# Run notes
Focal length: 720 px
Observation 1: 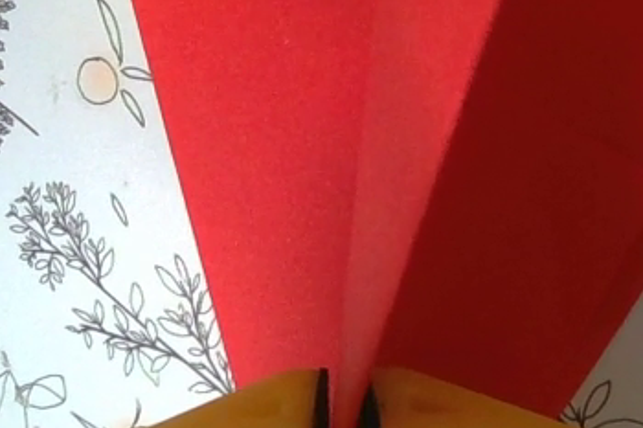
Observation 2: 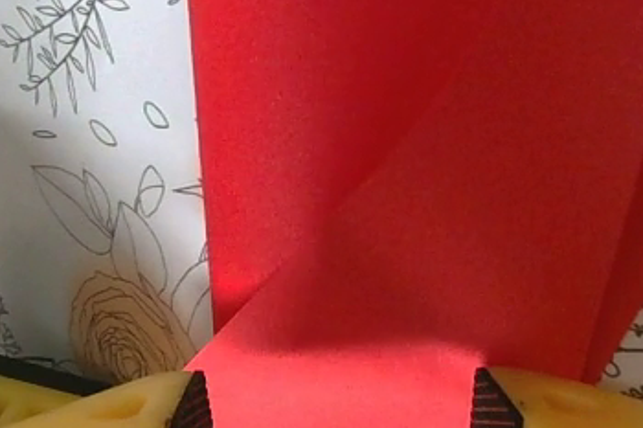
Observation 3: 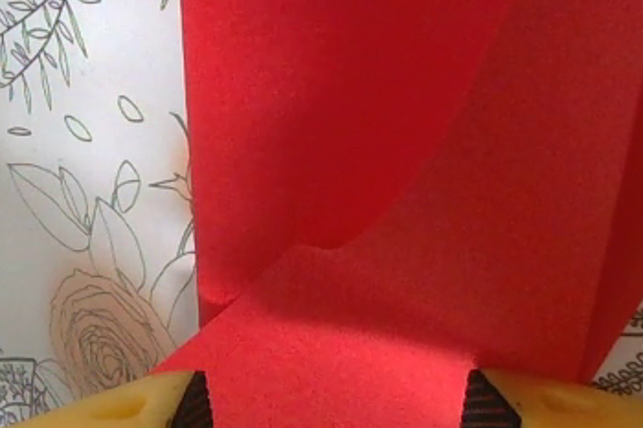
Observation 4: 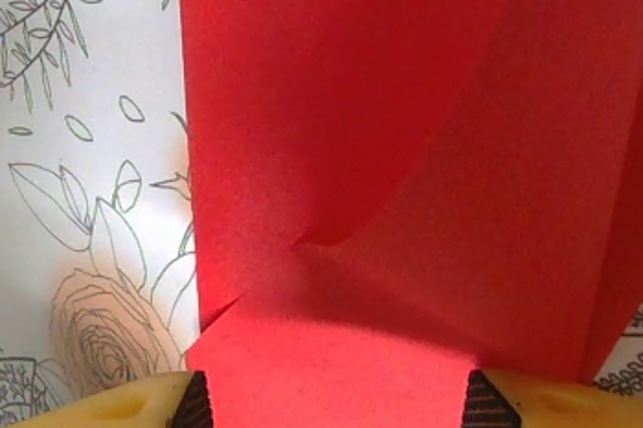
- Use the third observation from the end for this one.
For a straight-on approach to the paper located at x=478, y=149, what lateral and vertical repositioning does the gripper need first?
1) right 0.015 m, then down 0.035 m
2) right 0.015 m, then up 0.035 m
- 2)
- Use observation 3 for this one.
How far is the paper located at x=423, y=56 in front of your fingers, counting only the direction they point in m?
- 0.009 m.
